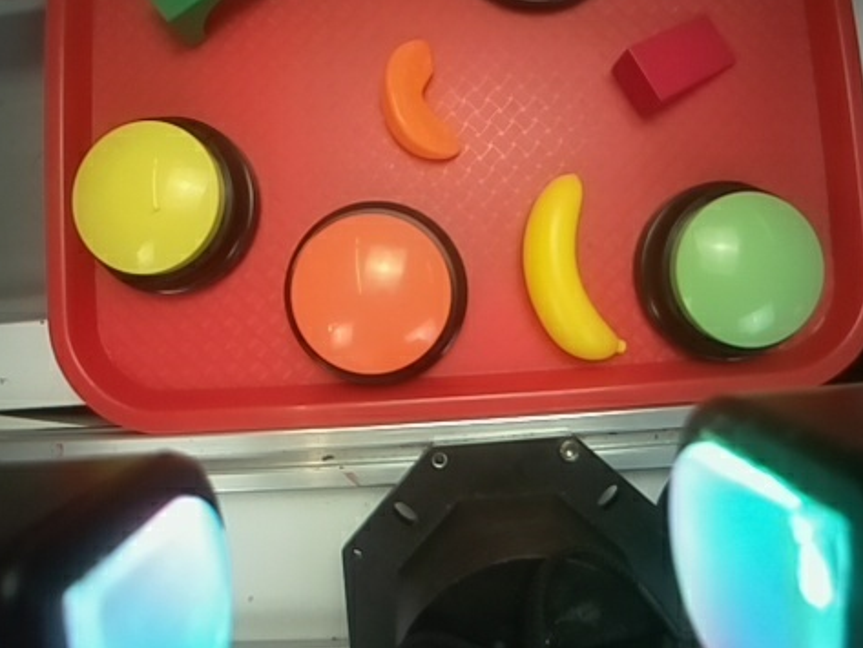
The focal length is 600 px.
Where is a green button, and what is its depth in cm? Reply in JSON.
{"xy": [748, 254], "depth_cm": 27.2}
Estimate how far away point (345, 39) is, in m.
0.303
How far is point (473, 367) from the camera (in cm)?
29.4
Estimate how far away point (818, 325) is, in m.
0.303
